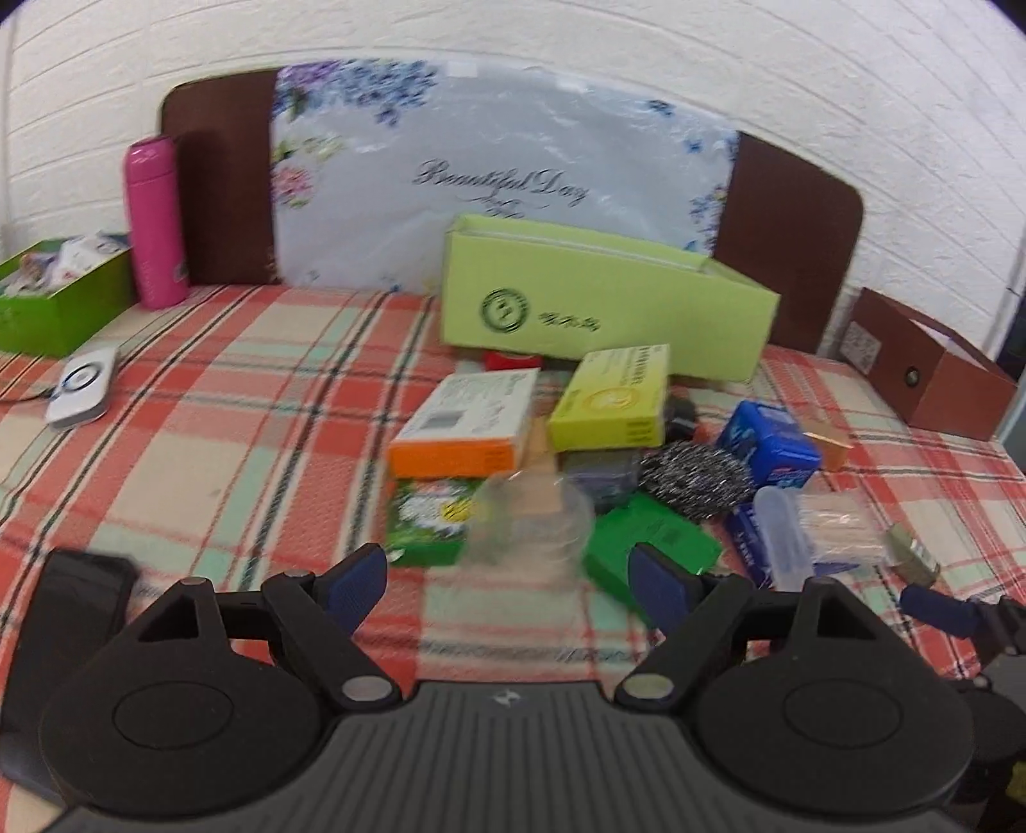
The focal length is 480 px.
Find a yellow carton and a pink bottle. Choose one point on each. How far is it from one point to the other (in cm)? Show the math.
Yellow carton: at (613, 398), depth ~ 28.7 cm
Pink bottle: at (154, 225), depth ~ 36.8 cm
Offset in the image plane ~ 48.2 cm
Depth offset = 36.8 - 28.7 = 8.1 cm
Total distance = sqrt(offset in the image plane**2 + depth offset**2) = sqrt(48.2**2 + 8.1**2) = 48.9 cm
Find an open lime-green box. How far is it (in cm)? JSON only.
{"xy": [603, 314], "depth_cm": 35.4}
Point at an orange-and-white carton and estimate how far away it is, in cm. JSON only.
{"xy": [469, 420], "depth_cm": 25.6}
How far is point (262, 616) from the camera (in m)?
0.09
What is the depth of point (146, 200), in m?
0.34
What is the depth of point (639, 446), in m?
0.27
